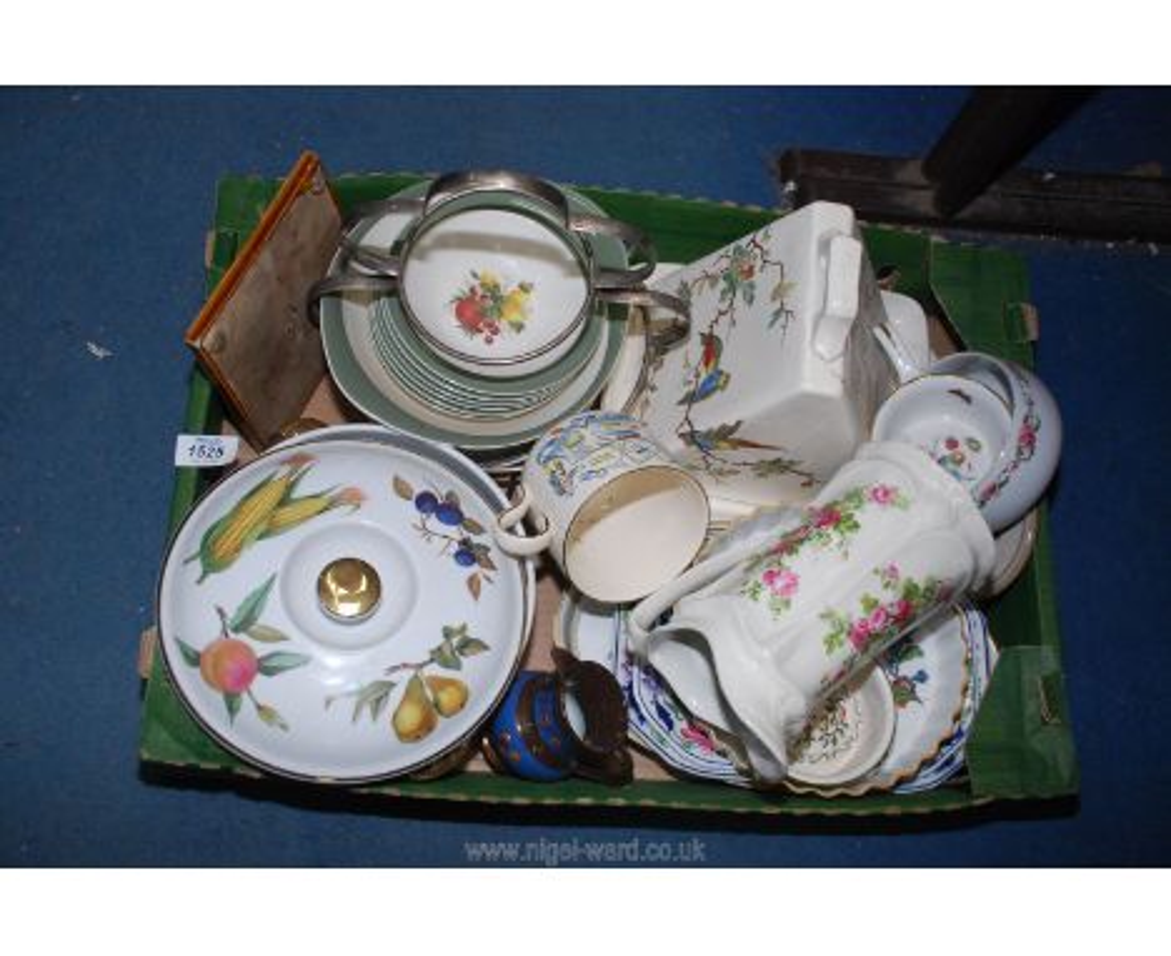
Q1. Hey, how wide's the ceramic lid at (x=344, y=606), in cm? No need to be exact.
A1. 20

Q2. Which of these two is further from the camera: the patterned teacup at (x=609, y=506), the floral jug at (x=814, y=599)?
A2. patterned teacup

Q3. How wide is the patterned teacup at (x=609, y=506) where the fingers would close on it, in cm? No need to be exact.
A3. 10

Q4. Give me the range from the camera to the ceramic lid at (x=344, y=606). Measure in cm. No need to be exact.
A4. 92

